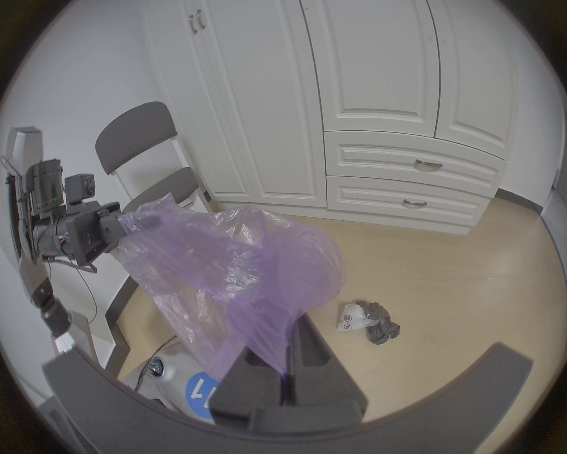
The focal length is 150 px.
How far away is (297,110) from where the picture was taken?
1.535ft

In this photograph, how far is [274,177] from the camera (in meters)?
0.727

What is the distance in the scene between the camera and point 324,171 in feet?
2.005

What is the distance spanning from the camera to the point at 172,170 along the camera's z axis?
0.882 metres

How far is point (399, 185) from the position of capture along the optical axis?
51.6 cm

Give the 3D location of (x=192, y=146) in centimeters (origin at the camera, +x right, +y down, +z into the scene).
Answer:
(-52.5, -46.3, 73.9)

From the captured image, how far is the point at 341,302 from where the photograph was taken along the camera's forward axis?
0.495m

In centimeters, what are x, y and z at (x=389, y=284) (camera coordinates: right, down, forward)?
(40.3, 21.5, 49.1)

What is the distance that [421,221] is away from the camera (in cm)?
58.0

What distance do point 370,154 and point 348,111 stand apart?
0.169 m

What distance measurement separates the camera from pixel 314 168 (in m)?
0.619

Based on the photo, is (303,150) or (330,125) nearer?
(330,125)

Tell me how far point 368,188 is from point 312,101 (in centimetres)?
40.5

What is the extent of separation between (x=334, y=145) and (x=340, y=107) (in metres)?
0.140

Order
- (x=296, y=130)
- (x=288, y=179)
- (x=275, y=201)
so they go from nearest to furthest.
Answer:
(x=296, y=130), (x=288, y=179), (x=275, y=201)

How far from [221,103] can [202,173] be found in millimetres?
470

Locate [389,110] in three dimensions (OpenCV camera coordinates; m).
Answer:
(0.341, -0.376, 0.355)

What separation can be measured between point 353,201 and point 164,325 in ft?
3.494

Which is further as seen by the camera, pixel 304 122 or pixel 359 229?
pixel 359 229

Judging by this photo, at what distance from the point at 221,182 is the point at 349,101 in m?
0.778

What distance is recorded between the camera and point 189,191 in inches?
15.36

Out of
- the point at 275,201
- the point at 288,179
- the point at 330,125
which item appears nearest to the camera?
the point at 330,125

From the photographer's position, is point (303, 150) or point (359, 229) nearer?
point (303, 150)
